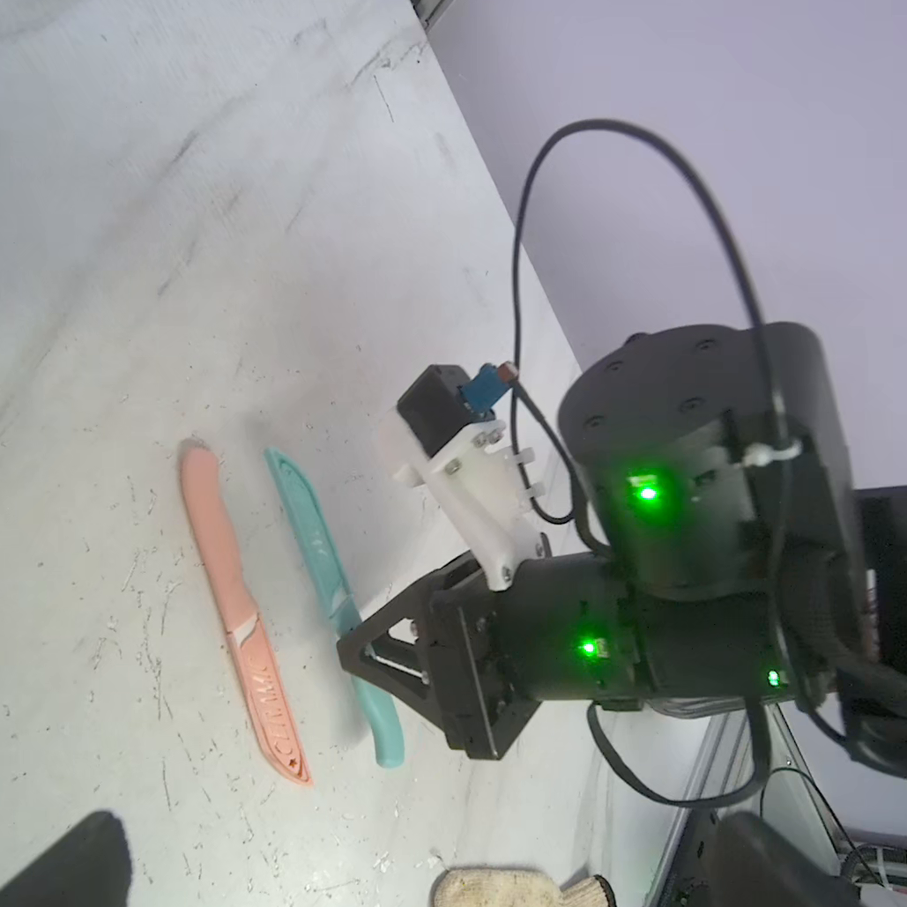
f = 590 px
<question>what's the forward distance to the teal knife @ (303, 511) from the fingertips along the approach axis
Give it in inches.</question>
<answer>10</answer>
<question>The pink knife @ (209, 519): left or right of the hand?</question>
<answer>left</answer>
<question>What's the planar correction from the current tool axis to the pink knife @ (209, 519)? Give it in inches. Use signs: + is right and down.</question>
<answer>[-4, 2]</answer>
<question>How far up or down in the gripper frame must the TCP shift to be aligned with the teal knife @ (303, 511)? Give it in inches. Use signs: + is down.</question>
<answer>3</answer>
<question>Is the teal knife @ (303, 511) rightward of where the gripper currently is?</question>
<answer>no</answer>
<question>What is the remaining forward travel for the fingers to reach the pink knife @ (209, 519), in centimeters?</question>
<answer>20</answer>
